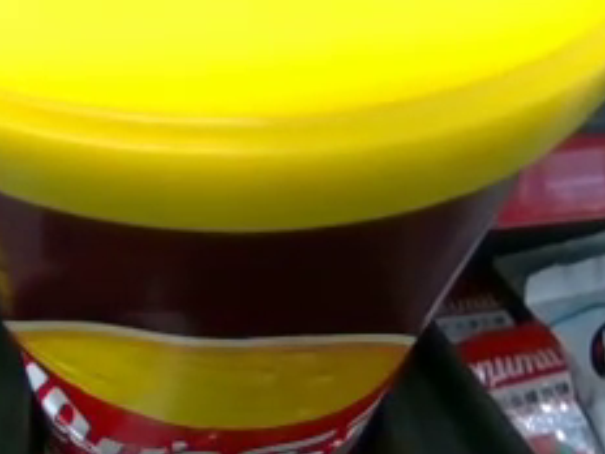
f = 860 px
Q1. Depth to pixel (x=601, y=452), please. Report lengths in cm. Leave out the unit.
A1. 78.9

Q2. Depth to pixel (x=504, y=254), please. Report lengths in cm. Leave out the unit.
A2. 93.2

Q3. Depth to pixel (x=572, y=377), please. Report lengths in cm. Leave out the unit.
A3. 80.7

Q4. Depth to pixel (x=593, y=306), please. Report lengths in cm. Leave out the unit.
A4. 85.4

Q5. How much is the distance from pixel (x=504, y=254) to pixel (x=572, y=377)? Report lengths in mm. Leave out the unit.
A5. 166

